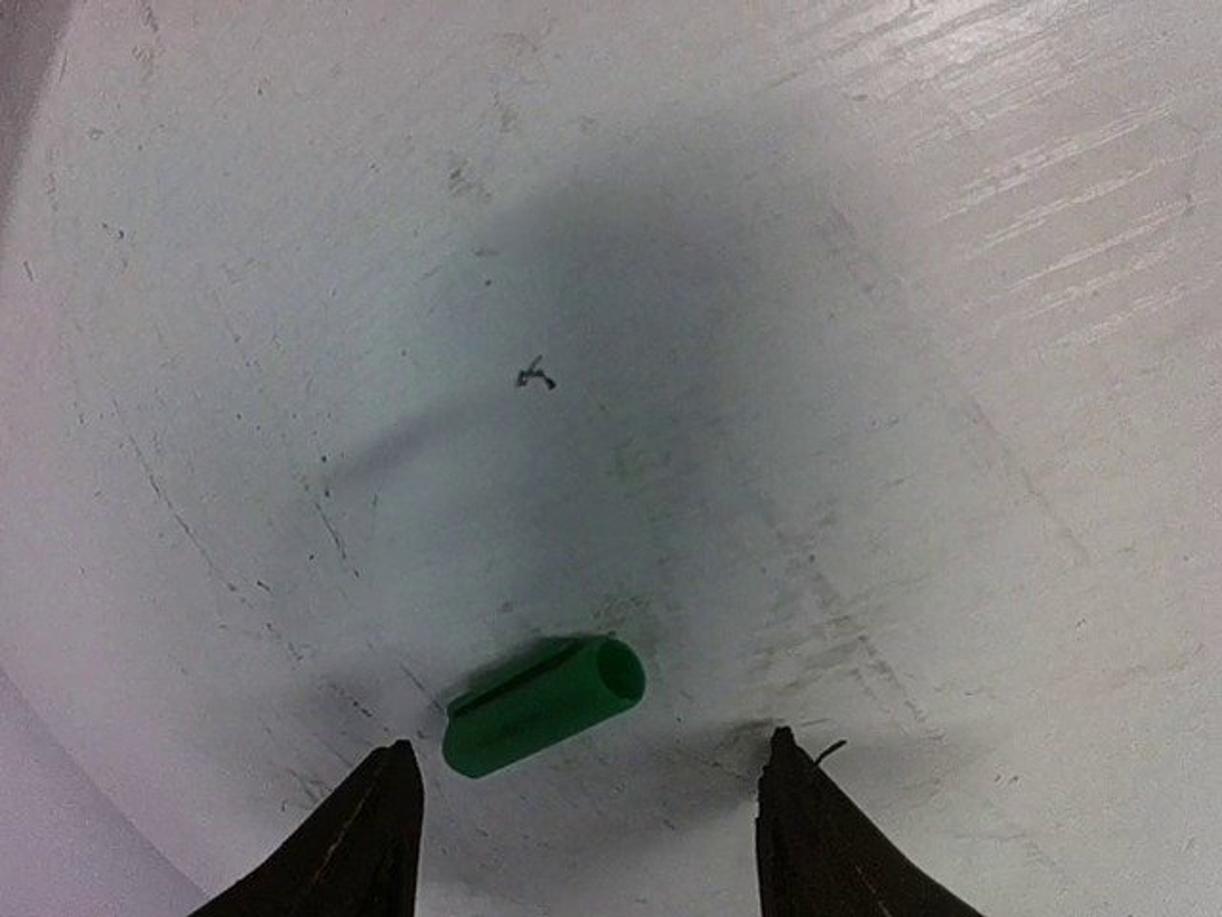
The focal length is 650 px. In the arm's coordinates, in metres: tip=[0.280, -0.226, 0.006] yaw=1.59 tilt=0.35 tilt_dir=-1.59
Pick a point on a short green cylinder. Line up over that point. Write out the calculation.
Short green cylinder: pixel (575, 682)
Going straight down, the gripper lands at: (619, 728)
Error right in the picture ≈ -0.004 m
Error up in the picture ≈ 0.018 m
Picture right, in the arm's axes = (cos(yaw), sin(yaw)) = (cos(1.59), sin(1.59)) = (-0.019, 1.000)
Picture up, in the arm's axes = (-sin(yaw), cos(yaw)) = (-1.000, -0.019)
Move = error right · picture right + error up · picture up = -0.004 · (-0.019, 1.000) + 0.018 · (-1.000, -0.019) = (-0.018, -0.004) m
New position = tip + move = (0.280, -0.226) + (-0.018, -0.004) = (0.262, -0.230) m
Length of the move = √((-0.018)² + (-0.004)²) = 0.018 m
Lined up already (within 0.02 m)? 0.018 < 0.02, so yes
